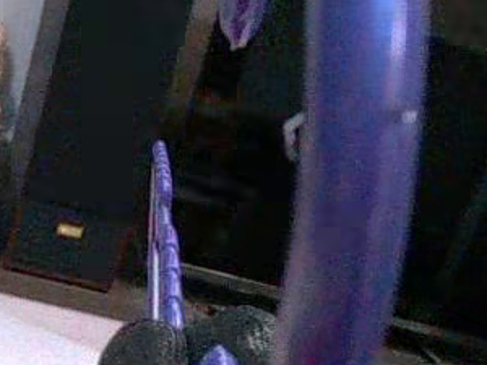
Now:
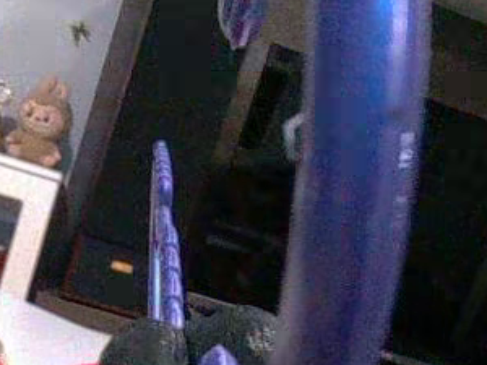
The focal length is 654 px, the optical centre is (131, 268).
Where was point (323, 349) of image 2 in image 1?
on the gripper
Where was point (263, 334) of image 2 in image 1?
on the gripper
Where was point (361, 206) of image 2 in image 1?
on the gripper
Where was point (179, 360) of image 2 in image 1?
on the gripper
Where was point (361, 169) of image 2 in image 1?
on the gripper
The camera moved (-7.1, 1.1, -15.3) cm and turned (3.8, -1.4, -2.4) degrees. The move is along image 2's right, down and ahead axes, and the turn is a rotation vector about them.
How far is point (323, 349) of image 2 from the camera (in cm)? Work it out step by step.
Same point in image 1: it moves with the camera, so can't triangulate
Estimated depth: about 5.7 cm
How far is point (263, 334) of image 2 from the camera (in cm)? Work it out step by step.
Same point in image 1: it moves with the camera, so can't triangulate
Estimated depth: about 7.5 cm
